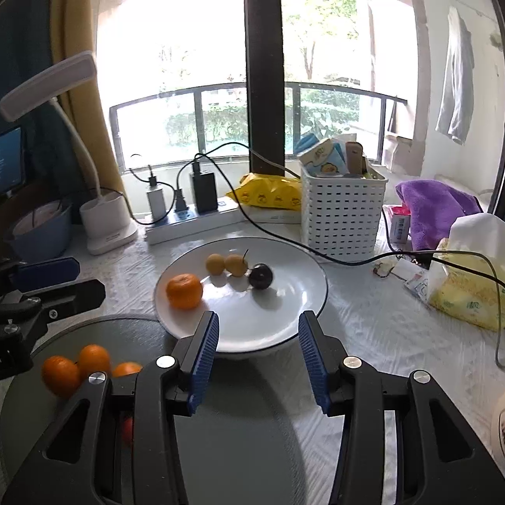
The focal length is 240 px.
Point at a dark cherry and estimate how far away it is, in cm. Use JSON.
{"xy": [260, 276], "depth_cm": 25.5}
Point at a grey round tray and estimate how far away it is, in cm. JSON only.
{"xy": [238, 427], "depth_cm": 14.2}
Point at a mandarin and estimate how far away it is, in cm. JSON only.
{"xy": [183, 290], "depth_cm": 22.5}
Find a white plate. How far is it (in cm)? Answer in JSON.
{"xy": [292, 311], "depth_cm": 23.0}
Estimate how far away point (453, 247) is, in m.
0.207
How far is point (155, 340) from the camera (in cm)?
21.2
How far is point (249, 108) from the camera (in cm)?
38.4
